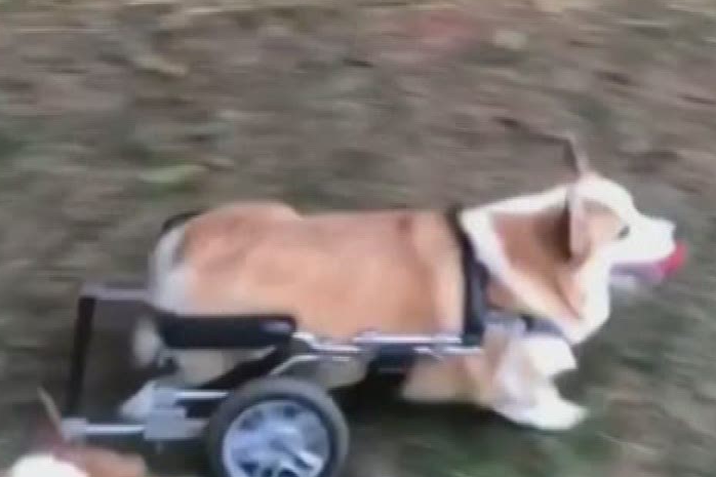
Find the distance between the corgi dog at column 418, row 284 and the camera. Report lengths in cm. Return JSON.
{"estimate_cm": 313}
What depth does the camera see the dog wheelchair at column 262, row 391 at? Report lengths in cm. Return JSON.
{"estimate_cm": 311}
Distance of the black harness at column 471, row 282 relative to the dog wheelchair at column 262, row 391? Report lengths in cm. Return JSON.
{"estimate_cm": 30}
